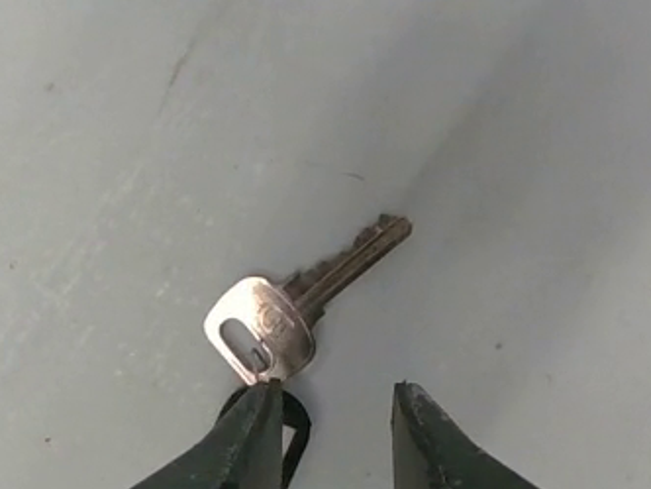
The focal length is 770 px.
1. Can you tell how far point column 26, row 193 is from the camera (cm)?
About 18.3 centimeters
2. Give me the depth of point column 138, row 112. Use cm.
About 18.1 centimeters
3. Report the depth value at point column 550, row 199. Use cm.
About 18.4 centimeters
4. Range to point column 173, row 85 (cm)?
About 18.1 centimeters
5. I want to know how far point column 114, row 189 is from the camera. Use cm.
About 18.3 centimeters
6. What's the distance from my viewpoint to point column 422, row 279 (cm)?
About 18.6 centimeters
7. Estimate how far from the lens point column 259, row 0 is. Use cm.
About 17.9 centimeters
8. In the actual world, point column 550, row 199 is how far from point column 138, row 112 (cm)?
About 9.9 centimeters
